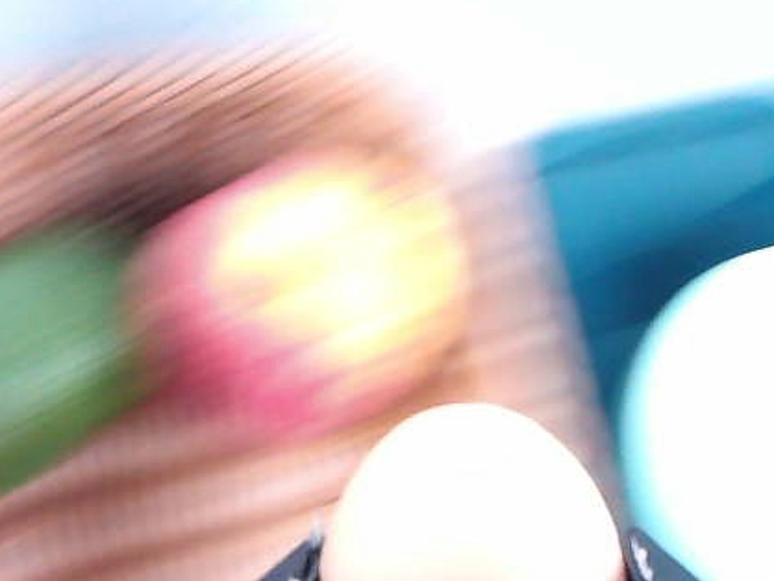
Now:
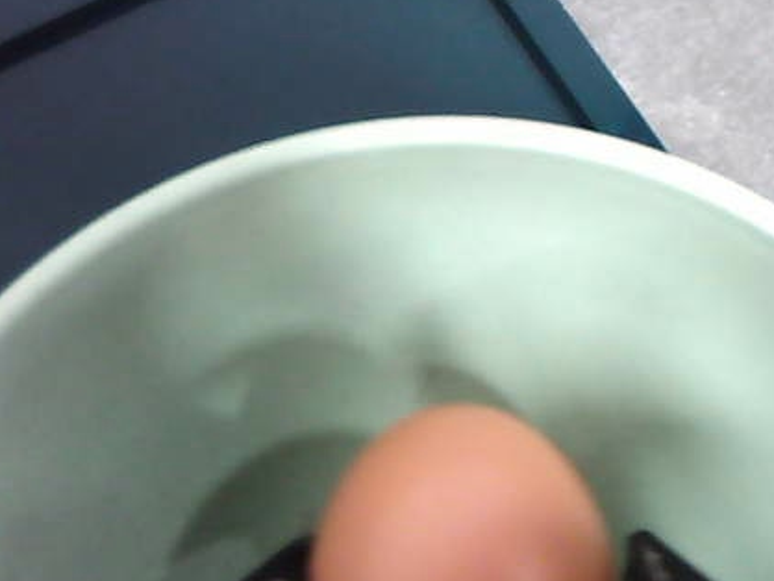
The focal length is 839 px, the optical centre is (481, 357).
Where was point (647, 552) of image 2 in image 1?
on the gripper
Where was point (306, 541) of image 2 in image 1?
on the gripper
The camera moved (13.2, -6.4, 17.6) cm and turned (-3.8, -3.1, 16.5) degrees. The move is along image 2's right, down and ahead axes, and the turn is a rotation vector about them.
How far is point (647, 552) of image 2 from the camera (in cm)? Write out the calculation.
Same point in image 1: it moves with the camera, so can't triangulate
Depth ≈ 11.7 cm
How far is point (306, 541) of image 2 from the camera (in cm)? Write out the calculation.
Same point in image 1: it moves with the camera, so can't triangulate
Depth ≈ 12.2 cm
